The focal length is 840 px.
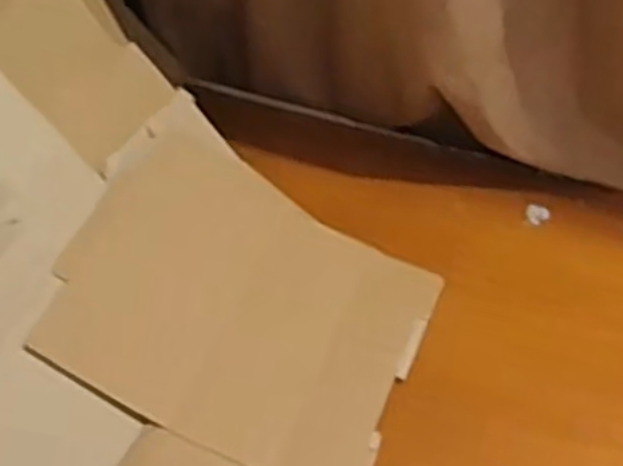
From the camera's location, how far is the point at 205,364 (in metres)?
0.750

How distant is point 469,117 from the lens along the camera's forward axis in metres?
0.810

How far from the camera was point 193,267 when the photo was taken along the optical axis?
0.777 m

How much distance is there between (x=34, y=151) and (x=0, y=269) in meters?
0.110

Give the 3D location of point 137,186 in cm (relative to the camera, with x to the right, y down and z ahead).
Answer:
(-15.9, -3.9, 78.6)

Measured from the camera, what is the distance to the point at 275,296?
791 millimetres

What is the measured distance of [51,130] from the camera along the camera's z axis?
0.761 meters

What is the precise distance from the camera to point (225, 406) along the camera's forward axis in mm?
736

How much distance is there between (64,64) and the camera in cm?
81.1

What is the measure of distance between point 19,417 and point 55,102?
29.2 cm

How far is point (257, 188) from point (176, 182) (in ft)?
0.259

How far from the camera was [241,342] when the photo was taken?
0.767 metres

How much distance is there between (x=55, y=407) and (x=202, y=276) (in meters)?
0.176

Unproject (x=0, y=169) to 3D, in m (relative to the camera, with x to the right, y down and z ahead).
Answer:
(-0.259, -0.050, 0.723)

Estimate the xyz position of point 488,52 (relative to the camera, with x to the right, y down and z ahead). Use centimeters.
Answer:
(16.1, -16.0, 78.6)

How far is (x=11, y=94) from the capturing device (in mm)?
749

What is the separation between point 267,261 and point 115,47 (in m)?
0.254

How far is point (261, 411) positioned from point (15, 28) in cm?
40.3
